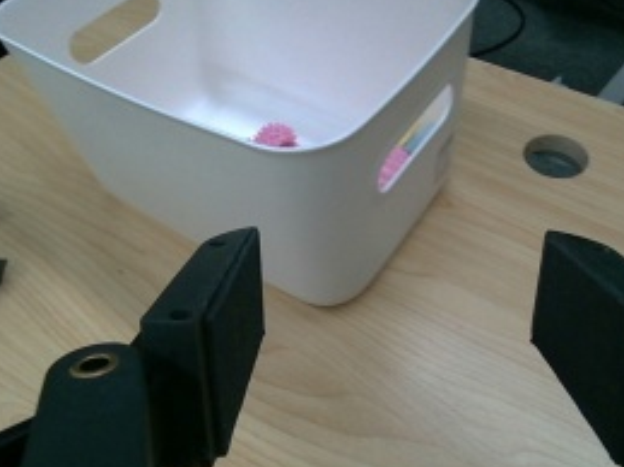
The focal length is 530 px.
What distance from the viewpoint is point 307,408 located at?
30.3 cm

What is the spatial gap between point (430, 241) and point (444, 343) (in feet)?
0.258

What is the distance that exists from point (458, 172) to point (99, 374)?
370 mm

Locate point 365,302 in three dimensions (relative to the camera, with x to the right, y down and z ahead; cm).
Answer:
(3.5, 4.5, 34.2)

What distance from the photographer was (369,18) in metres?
0.366

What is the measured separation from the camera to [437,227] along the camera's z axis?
372mm

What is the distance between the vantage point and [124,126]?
0.290 metres

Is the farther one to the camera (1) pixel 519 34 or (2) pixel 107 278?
(1) pixel 519 34

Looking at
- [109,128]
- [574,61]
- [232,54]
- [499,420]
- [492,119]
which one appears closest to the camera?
[499,420]

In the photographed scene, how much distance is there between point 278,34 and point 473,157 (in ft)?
0.608

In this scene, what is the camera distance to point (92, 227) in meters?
0.417

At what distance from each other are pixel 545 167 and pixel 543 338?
0.356 meters

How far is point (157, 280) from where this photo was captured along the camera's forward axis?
377mm

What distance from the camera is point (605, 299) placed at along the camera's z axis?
76 millimetres

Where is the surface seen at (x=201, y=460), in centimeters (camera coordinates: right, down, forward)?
(-1.6, 3.3, 7.6)

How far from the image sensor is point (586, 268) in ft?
0.269

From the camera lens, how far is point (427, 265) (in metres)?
0.353

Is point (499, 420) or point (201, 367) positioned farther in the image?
point (499, 420)

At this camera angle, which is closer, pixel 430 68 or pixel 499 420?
pixel 430 68

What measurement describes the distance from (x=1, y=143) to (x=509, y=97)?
0.456m

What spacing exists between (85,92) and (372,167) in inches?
6.19

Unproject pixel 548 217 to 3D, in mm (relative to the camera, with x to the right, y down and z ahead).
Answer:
(170, -11, 364)

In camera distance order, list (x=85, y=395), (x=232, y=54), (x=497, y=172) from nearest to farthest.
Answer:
(x=85, y=395) → (x=497, y=172) → (x=232, y=54)
